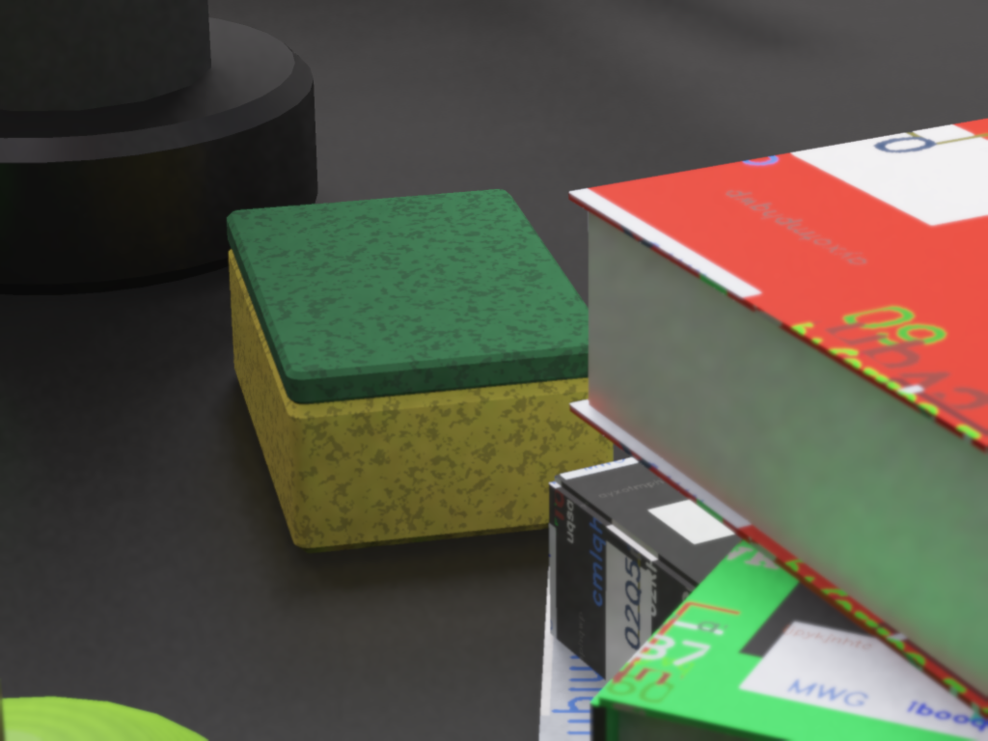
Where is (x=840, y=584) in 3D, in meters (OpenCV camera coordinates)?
(0.039, 0.024, 0.316)

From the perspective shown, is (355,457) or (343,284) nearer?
(355,457)

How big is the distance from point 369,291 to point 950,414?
226 millimetres

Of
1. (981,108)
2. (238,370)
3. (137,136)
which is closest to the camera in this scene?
(238,370)

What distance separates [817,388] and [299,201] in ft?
1.071

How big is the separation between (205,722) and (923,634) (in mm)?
157

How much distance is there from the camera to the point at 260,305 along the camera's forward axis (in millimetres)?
499

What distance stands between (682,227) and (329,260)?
18.3 centimetres

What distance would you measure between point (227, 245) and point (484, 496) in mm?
145

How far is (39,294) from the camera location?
0.599 metres

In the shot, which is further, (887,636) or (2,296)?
(2,296)

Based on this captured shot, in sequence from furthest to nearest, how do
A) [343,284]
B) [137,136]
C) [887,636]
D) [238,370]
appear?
[137,136] > [238,370] > [343,284] > [887,636]

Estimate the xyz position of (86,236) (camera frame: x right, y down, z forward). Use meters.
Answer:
(-0.086, -0.028, 0.591)

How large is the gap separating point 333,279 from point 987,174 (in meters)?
0.175

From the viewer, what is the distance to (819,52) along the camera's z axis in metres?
0.763

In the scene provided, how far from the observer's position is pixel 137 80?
1.992 feet

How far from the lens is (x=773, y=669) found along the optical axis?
0.989 feet

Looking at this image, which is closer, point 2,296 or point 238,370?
point 238,370

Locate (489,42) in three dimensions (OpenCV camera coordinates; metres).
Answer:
(-0.001, -0.090, 0.777)

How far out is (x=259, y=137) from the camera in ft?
1.990

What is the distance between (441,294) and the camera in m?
0.500

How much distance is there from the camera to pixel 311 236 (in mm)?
530

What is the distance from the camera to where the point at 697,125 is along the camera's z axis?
2.309 ft
